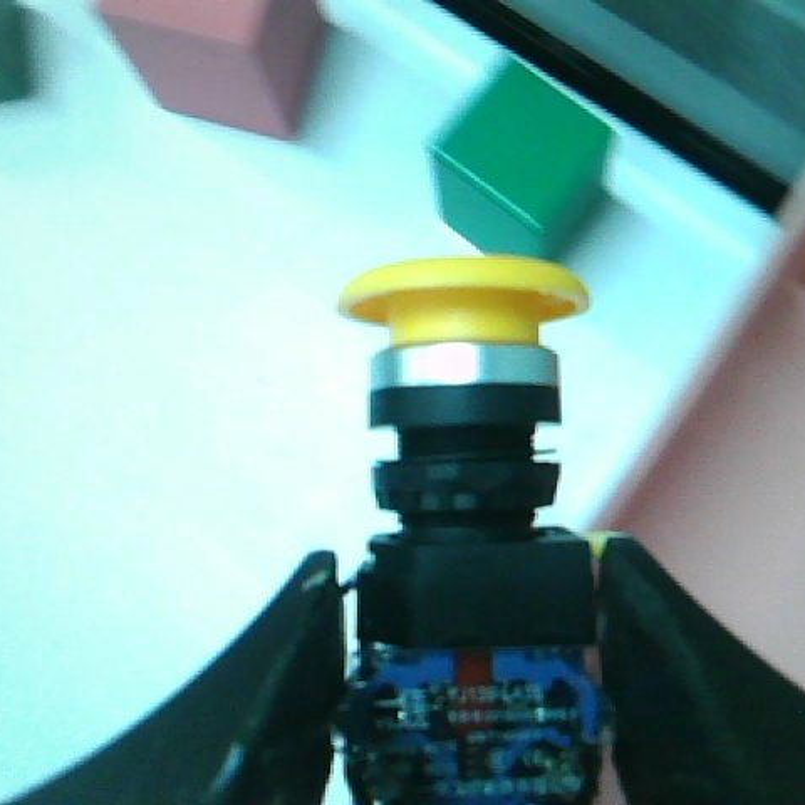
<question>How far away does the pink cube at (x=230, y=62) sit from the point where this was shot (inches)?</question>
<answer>about 11.8 inches</answer>
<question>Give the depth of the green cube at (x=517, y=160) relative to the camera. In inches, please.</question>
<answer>about 11.3 inches</answer>
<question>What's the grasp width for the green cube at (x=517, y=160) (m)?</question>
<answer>about 0.060 meters</answer>
